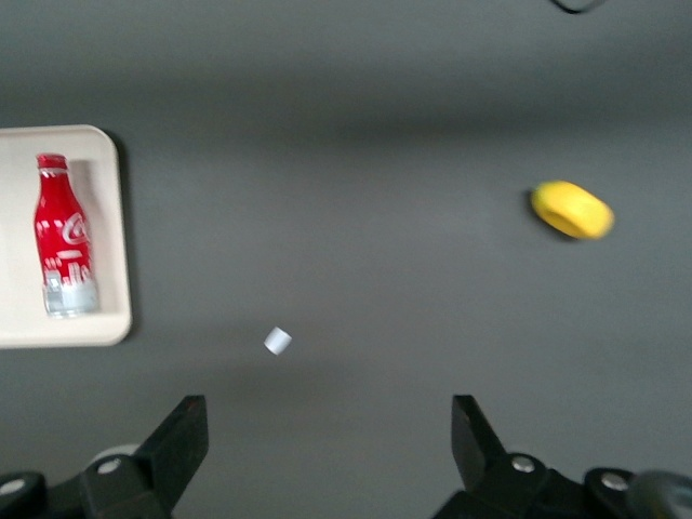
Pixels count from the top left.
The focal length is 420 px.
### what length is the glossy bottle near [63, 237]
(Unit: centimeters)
19.3 centimeters

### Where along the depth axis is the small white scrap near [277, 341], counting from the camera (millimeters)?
517 millimeters

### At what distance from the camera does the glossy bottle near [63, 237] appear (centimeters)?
48.4 centimeters

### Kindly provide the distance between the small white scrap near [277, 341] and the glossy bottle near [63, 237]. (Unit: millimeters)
279 millimeters

